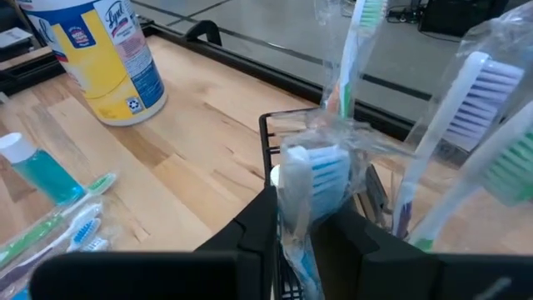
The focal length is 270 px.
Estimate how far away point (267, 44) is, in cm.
242.9
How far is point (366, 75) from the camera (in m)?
1.96
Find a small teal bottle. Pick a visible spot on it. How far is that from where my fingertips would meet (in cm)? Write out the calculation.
Where the fingertips would meet: at (293, 197), depth ≈ 10.9 cm
Small teal bottle: at (34, 163), depth ≈ 26.3 cm
Forward = object depth − fingertip depth = 26.3 − 10.9 = 15.4 cm
Right of the fingertips ≈ -23.8 cm
Down from the fingertips ≈ -0.6 cm
Distance = √(forward² + right² + down²) = √(15.4² + (-23.8)² + (-0.6)²) = 28.4 cm
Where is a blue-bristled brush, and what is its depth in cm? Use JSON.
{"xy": [487, 80], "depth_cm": 8.2}
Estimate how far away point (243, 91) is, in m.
0.43
